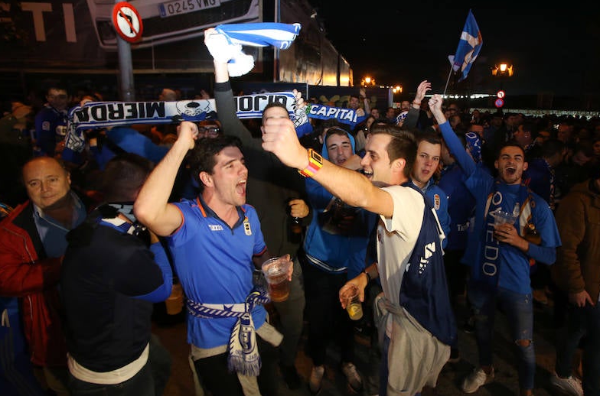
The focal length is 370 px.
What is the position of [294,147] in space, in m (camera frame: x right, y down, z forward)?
(-0.02, -0.23, 1.68)

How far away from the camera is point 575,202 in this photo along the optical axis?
11.4ft

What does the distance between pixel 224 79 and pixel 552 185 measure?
15.8 ft

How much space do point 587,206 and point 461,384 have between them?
215 cm

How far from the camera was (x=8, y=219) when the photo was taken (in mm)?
2751

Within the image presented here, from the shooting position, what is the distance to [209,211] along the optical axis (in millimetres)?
2628

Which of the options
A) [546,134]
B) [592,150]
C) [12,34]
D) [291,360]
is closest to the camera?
[291,360]

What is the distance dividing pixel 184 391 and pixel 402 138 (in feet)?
10.8

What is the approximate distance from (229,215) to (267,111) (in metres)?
1.29

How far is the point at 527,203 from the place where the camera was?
341 cm

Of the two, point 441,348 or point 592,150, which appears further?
point 592,150

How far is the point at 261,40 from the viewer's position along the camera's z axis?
9.91ft

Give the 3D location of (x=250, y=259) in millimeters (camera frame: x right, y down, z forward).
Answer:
(-365, 457, 2805)

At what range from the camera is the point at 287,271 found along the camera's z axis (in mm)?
2694

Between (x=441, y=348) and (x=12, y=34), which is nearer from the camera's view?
(x=441, y=348)

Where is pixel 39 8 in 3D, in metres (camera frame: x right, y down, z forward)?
(-11.57, -8.43, 16.74)

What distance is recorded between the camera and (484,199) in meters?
3.77

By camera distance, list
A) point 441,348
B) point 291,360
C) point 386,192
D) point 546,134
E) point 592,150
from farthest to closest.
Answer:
1. point 546,134
2. point 592,150
3. point 291,360
4. point 441,348
5. point 386,192

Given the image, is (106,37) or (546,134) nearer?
(546,134)

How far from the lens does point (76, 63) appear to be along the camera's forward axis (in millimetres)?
17231

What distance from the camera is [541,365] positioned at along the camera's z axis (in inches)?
162

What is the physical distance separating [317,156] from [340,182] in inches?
6.4

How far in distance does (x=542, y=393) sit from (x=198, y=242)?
3.69m
